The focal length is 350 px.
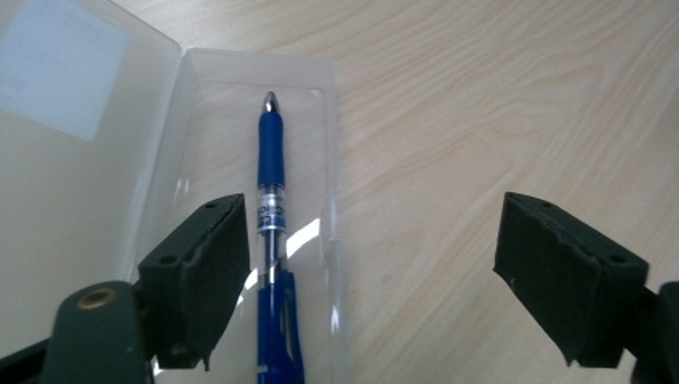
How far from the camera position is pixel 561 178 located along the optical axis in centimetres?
18.8

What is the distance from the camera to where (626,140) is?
0.211m

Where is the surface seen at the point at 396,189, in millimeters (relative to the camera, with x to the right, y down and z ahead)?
(27, -1, 168)

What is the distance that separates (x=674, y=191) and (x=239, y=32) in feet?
0.871

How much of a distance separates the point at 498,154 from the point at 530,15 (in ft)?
0.464

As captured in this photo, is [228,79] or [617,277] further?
[228,79]

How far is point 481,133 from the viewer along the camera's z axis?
19.4 cm

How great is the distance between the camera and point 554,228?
7.7 cm

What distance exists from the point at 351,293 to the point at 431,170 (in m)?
0.076

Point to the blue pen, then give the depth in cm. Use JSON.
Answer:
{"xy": [271, 240], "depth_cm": 13.6}

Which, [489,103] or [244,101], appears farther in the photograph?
[489,103]

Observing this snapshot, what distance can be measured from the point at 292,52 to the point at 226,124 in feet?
0.204

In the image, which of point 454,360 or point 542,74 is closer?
point 454,360

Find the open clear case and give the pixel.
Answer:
(241, 88)

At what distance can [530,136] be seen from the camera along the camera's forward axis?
0.199 metres

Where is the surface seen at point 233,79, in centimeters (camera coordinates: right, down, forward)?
(-5.5, -5.9, 18.0)

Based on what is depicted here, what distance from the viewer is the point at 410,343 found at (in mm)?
137

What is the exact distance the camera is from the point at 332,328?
0.135 meters

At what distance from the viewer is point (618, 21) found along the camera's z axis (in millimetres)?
272
